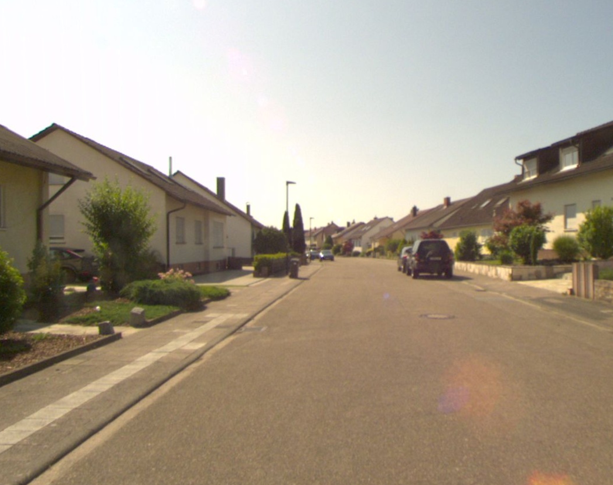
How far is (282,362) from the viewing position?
25.5ft

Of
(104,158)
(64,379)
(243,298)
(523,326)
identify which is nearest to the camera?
(64,379)

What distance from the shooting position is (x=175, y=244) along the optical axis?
27.3m

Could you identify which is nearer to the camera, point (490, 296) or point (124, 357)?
point (124, 357)

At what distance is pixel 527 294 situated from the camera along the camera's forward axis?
15.2m

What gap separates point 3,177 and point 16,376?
32.6ft

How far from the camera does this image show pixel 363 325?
430 inches

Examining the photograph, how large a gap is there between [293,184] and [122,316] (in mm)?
19048

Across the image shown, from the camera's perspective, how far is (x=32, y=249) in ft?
53.3

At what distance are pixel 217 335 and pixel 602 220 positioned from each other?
56.6 feet

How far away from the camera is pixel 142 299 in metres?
12.8

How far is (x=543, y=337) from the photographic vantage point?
865 centimetres

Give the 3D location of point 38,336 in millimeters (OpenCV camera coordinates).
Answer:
(-4779, 1717, 10240)

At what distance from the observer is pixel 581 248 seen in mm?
25724

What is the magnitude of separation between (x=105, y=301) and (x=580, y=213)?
73.4 feet

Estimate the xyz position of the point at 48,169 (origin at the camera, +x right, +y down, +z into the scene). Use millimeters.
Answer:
(-6697, -1914, 14919)

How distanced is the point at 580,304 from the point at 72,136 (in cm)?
2306

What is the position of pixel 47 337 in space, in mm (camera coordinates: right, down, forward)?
(-4588, 1726, 10154)

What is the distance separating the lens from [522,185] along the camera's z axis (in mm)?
30364

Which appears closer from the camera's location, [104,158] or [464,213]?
[104,158]

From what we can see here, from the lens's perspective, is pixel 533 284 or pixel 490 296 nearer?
pixel 490 296

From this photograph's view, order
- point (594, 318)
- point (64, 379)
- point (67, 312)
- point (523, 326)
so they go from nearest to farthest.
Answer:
point (64, 379) < point (523, 326) < point (594, 318) < point (67, 312)

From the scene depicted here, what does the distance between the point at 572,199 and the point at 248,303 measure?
19222 mm
